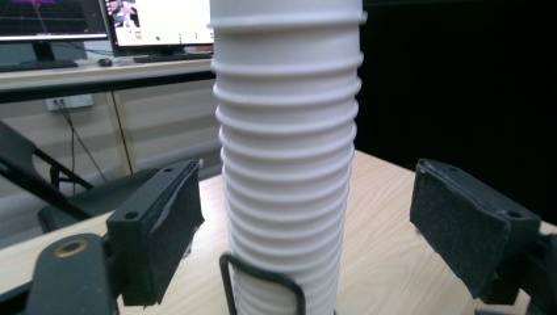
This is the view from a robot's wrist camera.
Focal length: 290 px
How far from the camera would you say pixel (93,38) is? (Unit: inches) Maybe 60.7 in.
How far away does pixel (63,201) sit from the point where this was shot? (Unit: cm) It's roughly 57.6 cm from the lens.
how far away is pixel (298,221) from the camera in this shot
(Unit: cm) Around 16.9 cm.
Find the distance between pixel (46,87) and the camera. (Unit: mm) Roughly 933 mm from the viewpoint.
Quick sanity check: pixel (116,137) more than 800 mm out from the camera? yes
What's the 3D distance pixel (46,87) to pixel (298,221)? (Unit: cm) Approximately 112.3 cm.
